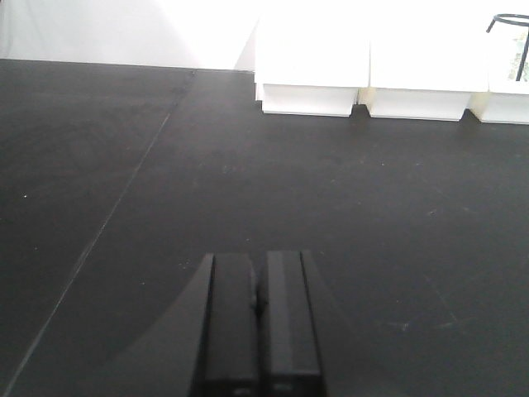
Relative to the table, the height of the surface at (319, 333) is 168 millimetres.
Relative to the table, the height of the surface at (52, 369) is 0 millimetres.
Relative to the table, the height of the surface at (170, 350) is 171 millimetres.
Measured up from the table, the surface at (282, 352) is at 167 millimetres.
